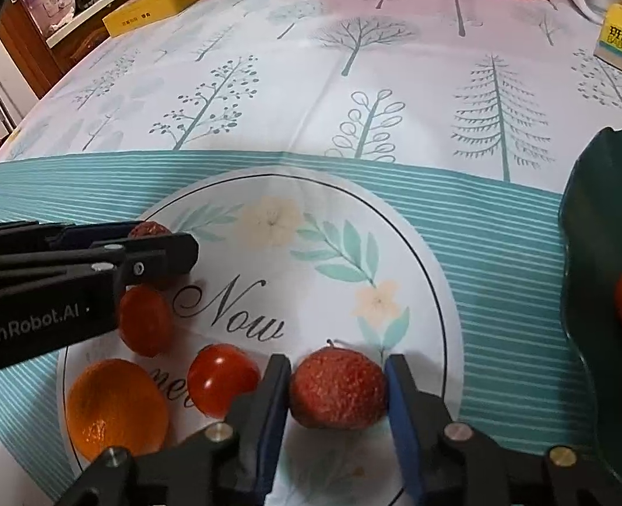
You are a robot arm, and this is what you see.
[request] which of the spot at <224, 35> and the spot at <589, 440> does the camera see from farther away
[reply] The spot at <224, 35>
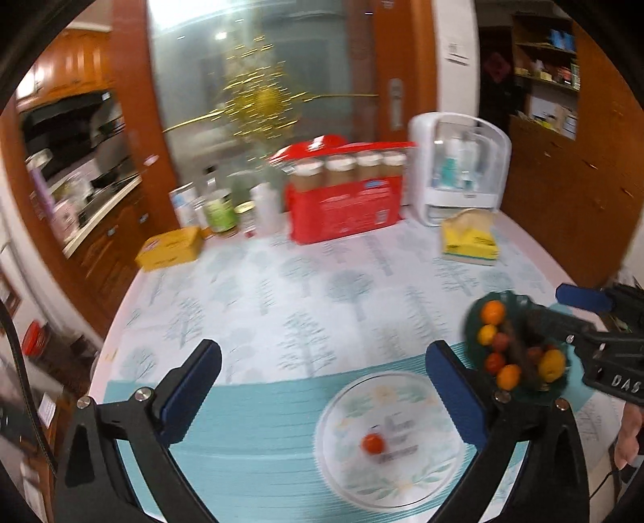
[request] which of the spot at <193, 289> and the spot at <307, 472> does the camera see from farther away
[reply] The spot at <193, 289>
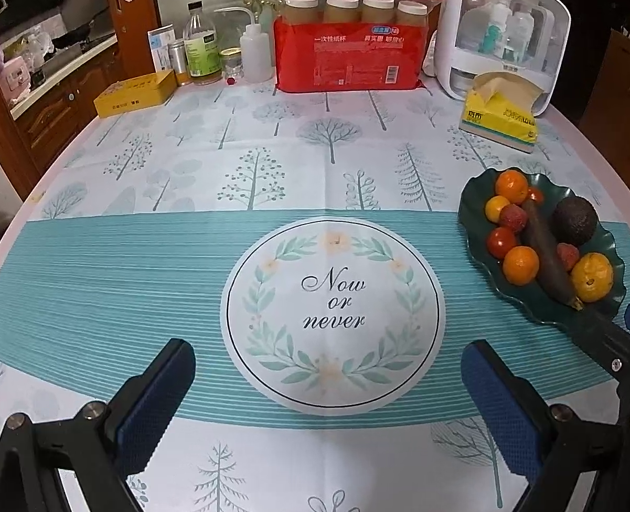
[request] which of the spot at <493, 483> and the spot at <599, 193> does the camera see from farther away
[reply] The spot at <599, 193>
